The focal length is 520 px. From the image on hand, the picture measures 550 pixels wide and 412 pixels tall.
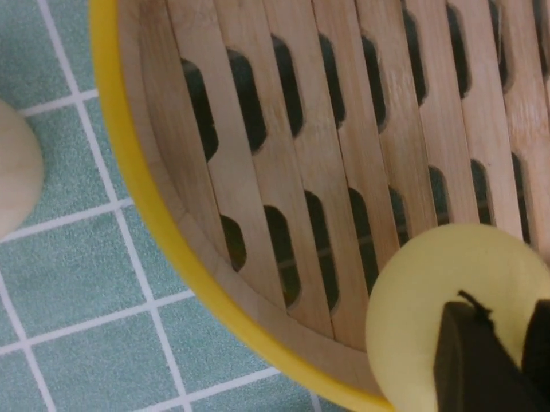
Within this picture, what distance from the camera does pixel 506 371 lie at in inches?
3.43

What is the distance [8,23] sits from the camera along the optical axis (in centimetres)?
18.3

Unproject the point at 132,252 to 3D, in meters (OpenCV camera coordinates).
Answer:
(-0.053, 0.017, 0.196)

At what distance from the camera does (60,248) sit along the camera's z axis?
0.639 feet

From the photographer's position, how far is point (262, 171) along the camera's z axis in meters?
0.155

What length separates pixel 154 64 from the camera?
0.142 m

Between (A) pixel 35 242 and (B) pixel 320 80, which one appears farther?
(A) pixel 35 242

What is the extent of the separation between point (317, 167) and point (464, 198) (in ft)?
0.158

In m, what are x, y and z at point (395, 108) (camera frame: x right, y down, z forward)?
(0.036, -0.030, 0.156)

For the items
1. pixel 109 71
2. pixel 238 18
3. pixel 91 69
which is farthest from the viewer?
pixel 91 69

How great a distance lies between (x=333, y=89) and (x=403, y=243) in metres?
0.054

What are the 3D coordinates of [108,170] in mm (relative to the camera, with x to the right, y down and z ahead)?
(-60, -13, 192)

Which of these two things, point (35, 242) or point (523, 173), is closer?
point (523, 173)

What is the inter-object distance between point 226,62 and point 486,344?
103 mm

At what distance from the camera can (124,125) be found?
0.364 ft

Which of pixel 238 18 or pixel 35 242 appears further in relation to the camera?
pixel 35 242

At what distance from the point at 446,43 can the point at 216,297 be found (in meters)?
0.106

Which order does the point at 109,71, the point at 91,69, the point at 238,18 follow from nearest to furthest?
the point at 109,71
the point at 238,18
the point at 91,69

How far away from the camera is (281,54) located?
16.2cm

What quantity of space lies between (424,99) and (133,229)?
0.372ft

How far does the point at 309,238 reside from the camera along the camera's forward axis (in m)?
0.157

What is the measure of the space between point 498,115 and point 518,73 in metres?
0.015

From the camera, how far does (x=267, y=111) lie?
0.155 meters
